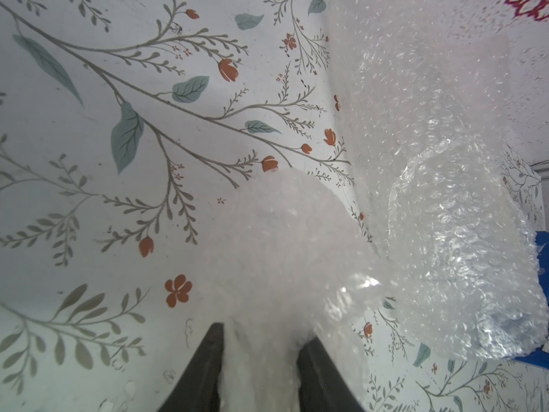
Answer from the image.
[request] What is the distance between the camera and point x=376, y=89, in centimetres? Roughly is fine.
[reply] 18 centimetres.
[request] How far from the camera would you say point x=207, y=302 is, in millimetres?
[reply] Roughly 135 millimetres from the viewpoint.
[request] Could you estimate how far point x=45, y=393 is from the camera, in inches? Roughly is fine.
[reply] Maybe 4 inches.
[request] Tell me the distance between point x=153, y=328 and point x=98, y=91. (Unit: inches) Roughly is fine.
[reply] Straight line: 5 inches.
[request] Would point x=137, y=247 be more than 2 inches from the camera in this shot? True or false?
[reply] True
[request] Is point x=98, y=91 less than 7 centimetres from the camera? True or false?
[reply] False
